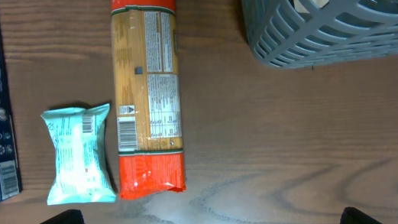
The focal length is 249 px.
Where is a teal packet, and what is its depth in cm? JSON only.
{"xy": [78, 154], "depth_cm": 30.6}
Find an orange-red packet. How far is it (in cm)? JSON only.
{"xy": [147, 98], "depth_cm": 31.0}
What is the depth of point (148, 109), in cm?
31.1
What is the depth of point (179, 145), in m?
0.322
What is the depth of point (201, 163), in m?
0.351
